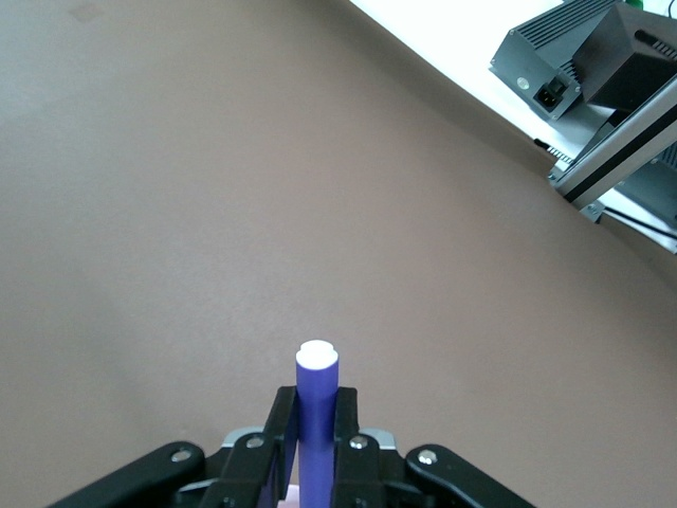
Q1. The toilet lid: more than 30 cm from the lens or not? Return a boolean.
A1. I can't tell, because I don't see any toilet lid.

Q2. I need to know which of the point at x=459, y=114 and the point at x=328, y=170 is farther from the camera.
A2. The point at x=459, y=114

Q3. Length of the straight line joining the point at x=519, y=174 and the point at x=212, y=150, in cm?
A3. 32.7 cm

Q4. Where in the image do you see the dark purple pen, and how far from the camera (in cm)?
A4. x=315, y=407, 14.9 cm

